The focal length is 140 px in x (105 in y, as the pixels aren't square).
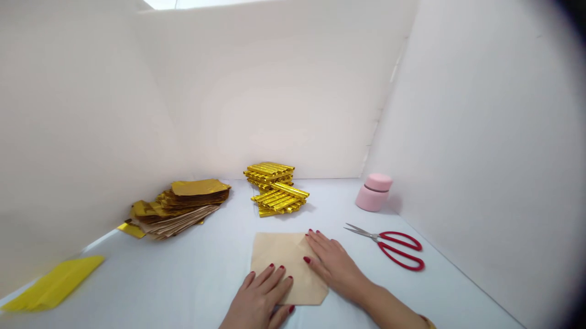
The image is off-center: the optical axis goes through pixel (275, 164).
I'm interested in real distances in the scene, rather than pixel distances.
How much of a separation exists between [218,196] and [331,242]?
399 mm

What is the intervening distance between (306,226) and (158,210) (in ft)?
1.464

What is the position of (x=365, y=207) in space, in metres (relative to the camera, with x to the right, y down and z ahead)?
(0.304, 0.191, 0.482)

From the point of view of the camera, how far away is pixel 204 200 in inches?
19.18

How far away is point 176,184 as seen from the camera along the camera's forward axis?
53.6 centimetres

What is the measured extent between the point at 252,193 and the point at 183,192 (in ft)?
0.794

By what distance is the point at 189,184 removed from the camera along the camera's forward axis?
548 mm

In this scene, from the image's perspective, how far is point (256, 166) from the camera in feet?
1.949

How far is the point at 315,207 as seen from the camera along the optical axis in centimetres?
50.5

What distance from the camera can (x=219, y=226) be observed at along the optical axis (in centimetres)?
41.5

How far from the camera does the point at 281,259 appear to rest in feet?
1.055

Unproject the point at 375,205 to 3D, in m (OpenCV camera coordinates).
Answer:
(0.328, 0.178, 0.468)

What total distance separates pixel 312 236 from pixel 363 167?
1.741 ft

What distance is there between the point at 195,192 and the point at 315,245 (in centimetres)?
42.0

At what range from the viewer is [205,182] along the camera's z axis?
0.585 metres

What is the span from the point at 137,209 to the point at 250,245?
13.86 inches

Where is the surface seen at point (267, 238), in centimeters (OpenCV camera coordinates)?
(-2.0, 24.9, 36.2)

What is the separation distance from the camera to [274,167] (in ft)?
1.899
